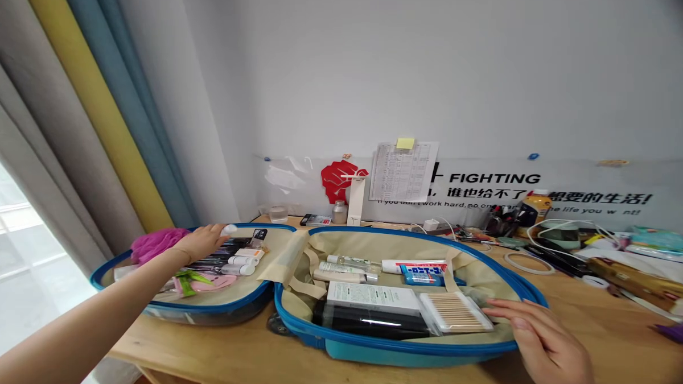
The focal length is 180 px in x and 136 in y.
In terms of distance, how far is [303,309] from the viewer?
0.967ft

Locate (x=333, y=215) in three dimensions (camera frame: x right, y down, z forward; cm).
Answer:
(-3.6, 13.5, 78.5)

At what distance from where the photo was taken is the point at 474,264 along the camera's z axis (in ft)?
1.419

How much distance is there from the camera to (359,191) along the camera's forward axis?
73.4 cm

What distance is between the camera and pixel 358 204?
747 mm

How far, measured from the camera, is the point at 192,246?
13.59 inches

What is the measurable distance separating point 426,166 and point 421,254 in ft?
1.344

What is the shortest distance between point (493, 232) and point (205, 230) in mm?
925

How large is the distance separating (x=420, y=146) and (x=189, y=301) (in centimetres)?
80.8

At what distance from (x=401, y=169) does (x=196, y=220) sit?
0.866m

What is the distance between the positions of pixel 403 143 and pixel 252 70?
64.8cm

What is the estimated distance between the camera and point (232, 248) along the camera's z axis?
50.4 cm

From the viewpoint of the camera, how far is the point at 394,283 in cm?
43.1

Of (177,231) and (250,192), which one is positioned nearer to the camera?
(177,231)

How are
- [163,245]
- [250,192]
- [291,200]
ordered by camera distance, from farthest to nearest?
[291,200] > [250,192] > [163,245]

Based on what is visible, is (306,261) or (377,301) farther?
(306,261)

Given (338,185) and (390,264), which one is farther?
(338,185)

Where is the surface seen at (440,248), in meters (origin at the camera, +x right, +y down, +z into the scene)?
(0.264, 0.202, 0.511)

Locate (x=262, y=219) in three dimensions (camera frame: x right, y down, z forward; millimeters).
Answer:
(-392, 180, 865)

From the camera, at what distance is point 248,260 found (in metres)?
0.416

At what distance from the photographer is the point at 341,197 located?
79.0cm

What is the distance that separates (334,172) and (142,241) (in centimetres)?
64.7

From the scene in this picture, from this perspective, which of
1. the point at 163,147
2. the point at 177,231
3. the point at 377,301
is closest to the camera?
the point at 377,301
